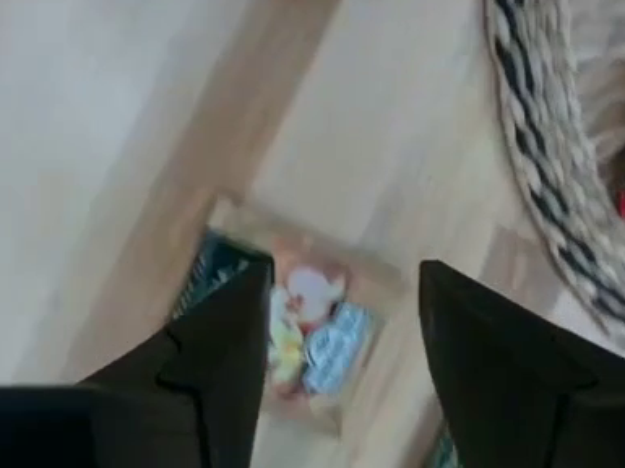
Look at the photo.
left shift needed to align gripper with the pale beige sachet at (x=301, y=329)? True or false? True.
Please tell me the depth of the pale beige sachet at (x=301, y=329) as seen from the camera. It's 18.7 centimeters away.
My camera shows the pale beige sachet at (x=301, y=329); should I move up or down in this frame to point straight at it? It has to go down to point at the pale beige sachet at (x=301, y=329).
